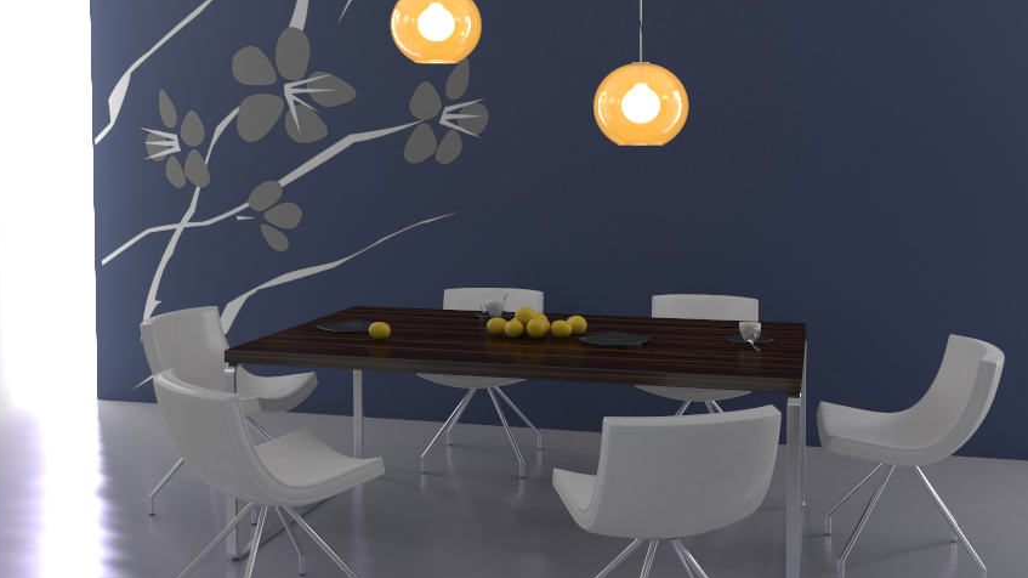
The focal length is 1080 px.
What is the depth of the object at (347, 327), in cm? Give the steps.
Edge pixels: (318, 327), (370, 324)
Real span ≈ 21.4 cm
Span in pixels = √((370 - 318)² + (327 - 324)²) = 52 px
Distance from the camera = focal length · real span / span in pixels = 1080 · 21.4 / 52 = 444.5 cm
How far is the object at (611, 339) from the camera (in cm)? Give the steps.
Edge pixels: (580, 339), (649, 339)
Real span ≈ 26.0 cm
Span in pixels = 649 - 580 = 69 px
Distance from the camera = focal length · real span / span in pixels = 1080 · 26.0 / 69 = 407.0 cm
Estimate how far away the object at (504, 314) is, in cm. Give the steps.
Edge pixels: (475, 314), (514, 314)
Real span ≈ 17.0 cm
Span in pixels = 514 - 475 = 39 px
Distance from the camera = focal length · real span / span in pixels = 1080 · 17.0 / 39 = 470.8 cm
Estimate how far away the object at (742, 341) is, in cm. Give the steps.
Edge pixels: (727, 340), (773, 340)
Real span ≈ 17.4 cm
Span in pixels = 773 - 727 = 46 px
Distance from the camera = focal length · real span / span in pixels = 1080 · 17.4 / 46 = 408.5 cm
